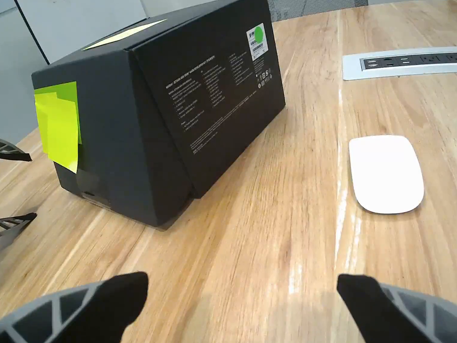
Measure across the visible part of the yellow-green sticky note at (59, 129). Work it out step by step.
True span ≈ 9.0 cm
Endpoints: (54, 85), (64, 166)
Span in the image = √((64 − 54)² + (166 − 85)²) = 82 px
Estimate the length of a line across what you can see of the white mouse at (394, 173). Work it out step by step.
True span ≈ 6.0 cm
Endpoints: (352, 178), (420, 170)
Span in the image = √((420 − 352)² + (178 − 170)²) = 68 px
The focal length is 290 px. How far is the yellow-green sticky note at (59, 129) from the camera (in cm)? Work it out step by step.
Distance = focal length × true span / span in the image = 290 × 9.0 / 82 = 31.8 cm
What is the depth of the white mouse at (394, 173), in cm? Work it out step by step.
Distance = focal length × true span / span in the image = 290 × 6.0 / 68 = 25.6 cm
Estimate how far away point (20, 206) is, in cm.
41.3
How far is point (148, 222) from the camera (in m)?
0.28
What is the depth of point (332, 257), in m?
0.21
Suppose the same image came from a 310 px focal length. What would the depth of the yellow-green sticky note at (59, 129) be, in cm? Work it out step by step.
Distance = focal length × true span / span in the image = 310 × 9.0 / 82 = 34.0 cm
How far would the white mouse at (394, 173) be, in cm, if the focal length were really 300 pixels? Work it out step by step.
Distance = focal length × true span / span in the image = 300 × 6.0 / 68 = 26.5 cm
